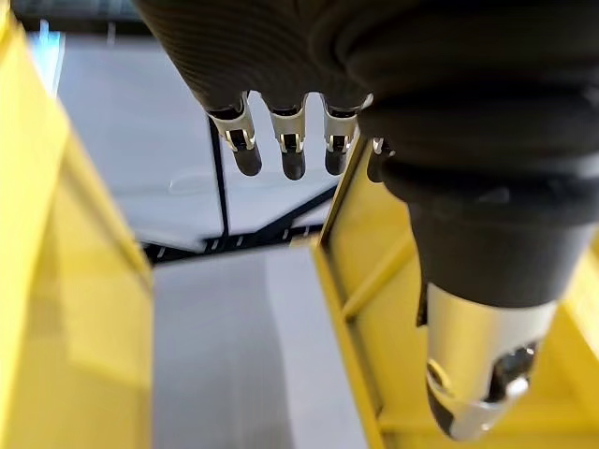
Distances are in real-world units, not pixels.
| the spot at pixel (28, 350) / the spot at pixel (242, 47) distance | 10.9 centimeters |
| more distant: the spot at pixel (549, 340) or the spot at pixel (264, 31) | the spot at pixel (549, 340) |
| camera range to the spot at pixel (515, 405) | 12.1 centimeters |
